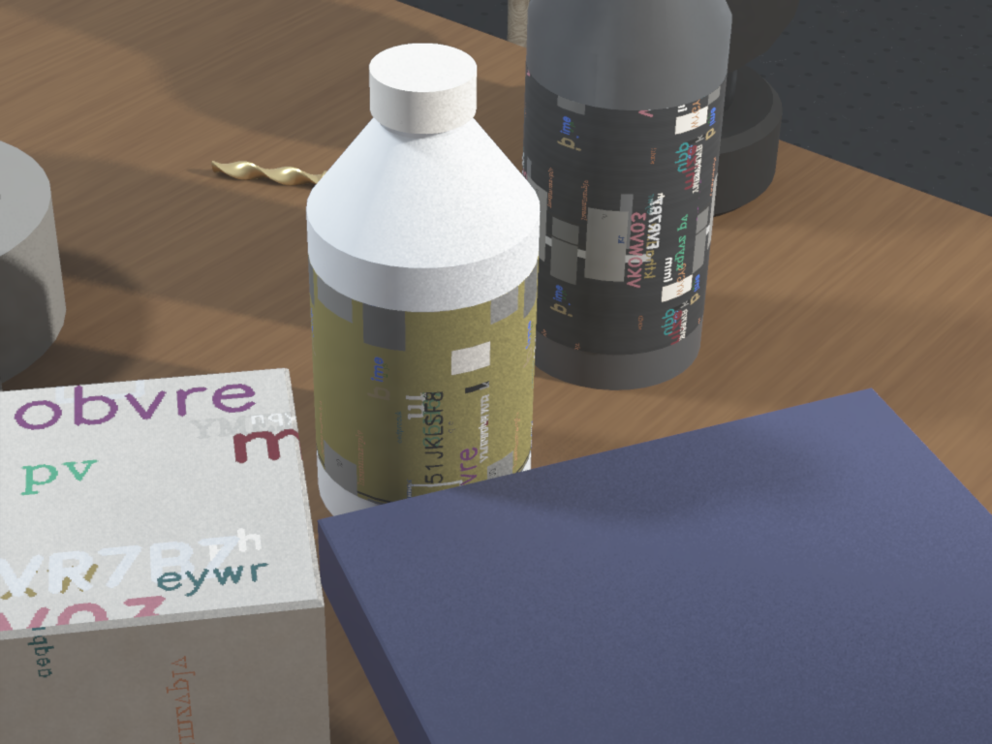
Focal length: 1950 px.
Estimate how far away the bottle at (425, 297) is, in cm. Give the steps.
True size ≈ 13.4 cm
Edges: (416, 43), (433, 492)
Apparent size = √((433 - 416)² + (492 - 43)²) = 449 px
Distance = focal length · true size / apparent size = 1950 · 13.4 / 449 = 58.2 cm
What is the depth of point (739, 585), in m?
0.552
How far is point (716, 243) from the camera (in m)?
0.752
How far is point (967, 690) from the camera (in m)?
0.520
